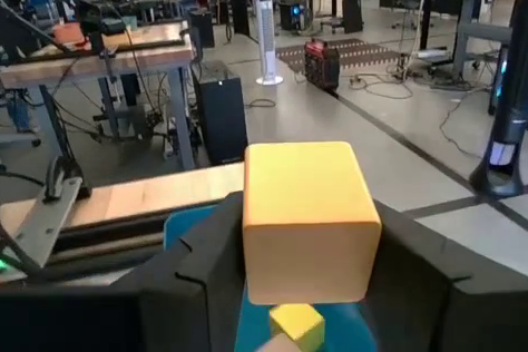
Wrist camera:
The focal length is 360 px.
### Would the smooth yellow cube at x=310, y=218 go between two walls 0.6 inches apart?
no

### Tell me the actual length of the smooth yellow cube at x=310, y=218. (Unit: inches)
Roughly 1.7 inches.

### From where this photo was taken, how far away is the smooth yellow cube at x=310, y=218 (inches)?
Roughly 3.2 inches.

